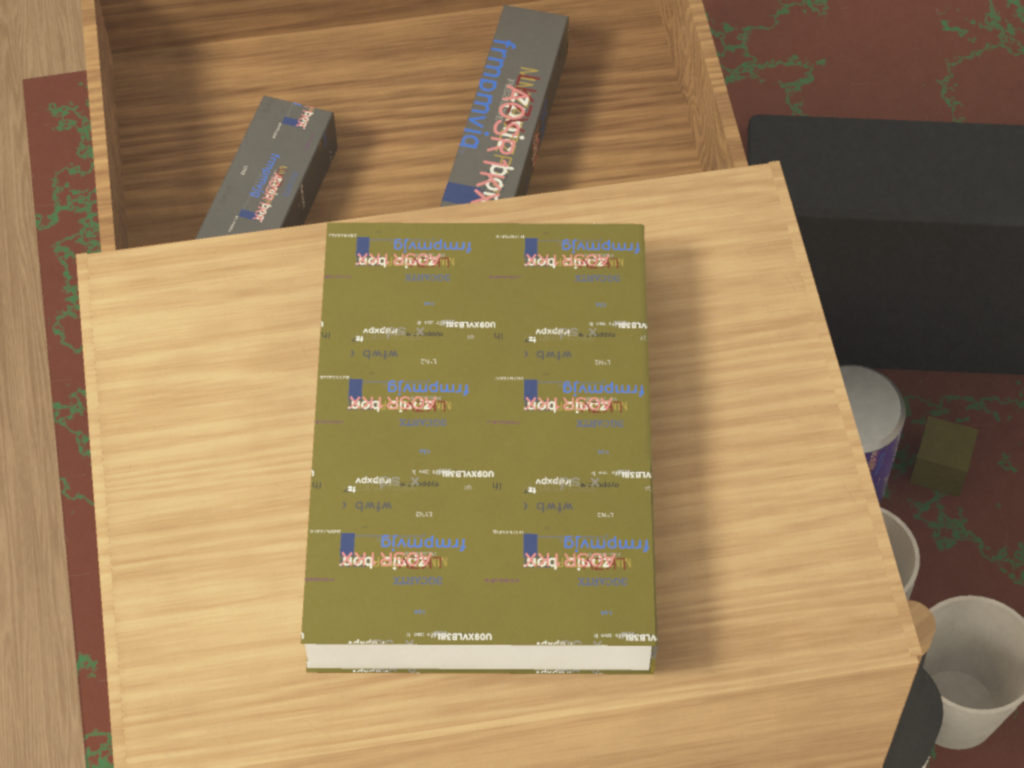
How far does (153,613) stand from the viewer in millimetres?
1098

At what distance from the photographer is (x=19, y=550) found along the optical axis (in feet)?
8.654

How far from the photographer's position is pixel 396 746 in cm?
106.5

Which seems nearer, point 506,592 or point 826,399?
point 506,592

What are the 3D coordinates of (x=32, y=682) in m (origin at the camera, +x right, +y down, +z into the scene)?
(-0.550, 0.343, 2.546)

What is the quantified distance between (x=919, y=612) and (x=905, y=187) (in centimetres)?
60.7

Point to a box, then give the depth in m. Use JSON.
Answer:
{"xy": [510, 108], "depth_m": 1.366}

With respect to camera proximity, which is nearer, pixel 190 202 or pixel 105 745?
pixel 190 202

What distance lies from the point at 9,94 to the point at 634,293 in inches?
79.73

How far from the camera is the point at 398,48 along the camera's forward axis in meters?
1.439

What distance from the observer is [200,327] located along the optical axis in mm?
1189

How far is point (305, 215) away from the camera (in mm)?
1361

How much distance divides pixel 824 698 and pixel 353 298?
31.7 cm

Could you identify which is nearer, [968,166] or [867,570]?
[867,570]

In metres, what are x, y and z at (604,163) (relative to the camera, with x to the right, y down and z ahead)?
(0.058, -0.138, 1.388)

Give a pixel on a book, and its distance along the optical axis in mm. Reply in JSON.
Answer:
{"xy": [482, 452], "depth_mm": 1109}

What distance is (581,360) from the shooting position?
1.138 m

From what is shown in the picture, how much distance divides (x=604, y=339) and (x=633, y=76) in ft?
1.089

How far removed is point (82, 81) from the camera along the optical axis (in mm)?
1878
